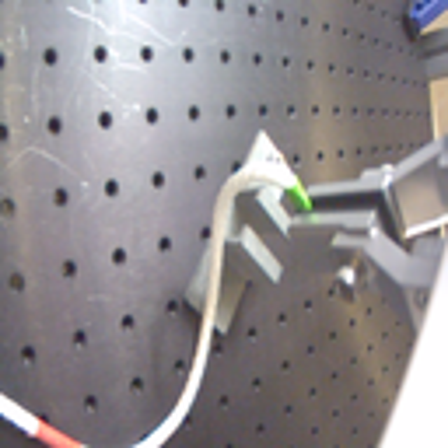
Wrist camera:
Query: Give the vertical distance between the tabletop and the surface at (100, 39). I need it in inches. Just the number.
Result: 0.0
